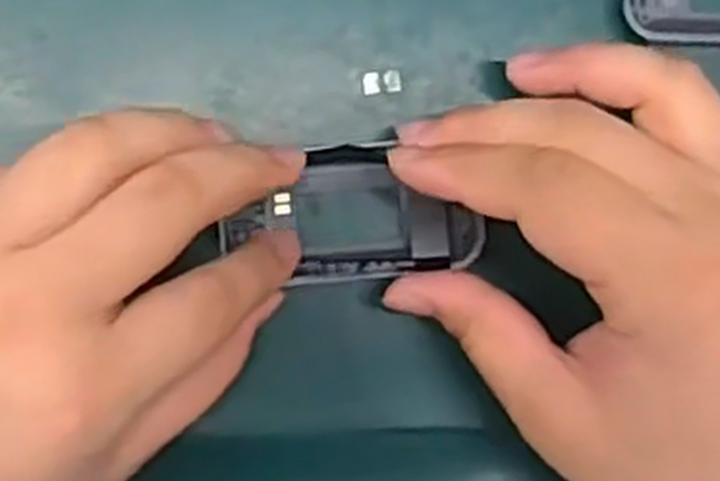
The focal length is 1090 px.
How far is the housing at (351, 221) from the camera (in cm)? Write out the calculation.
Opposite edges: (217, 235), (485, 220)
Physical size ≈ 7.8 cm
Size in the image = sqrt((485 - 217)^2 + (235 - 220)^2) = 268 px
Distance = focal length * physical size / size in the image = 1090 * 7.8 / 268 = 31.7 cm
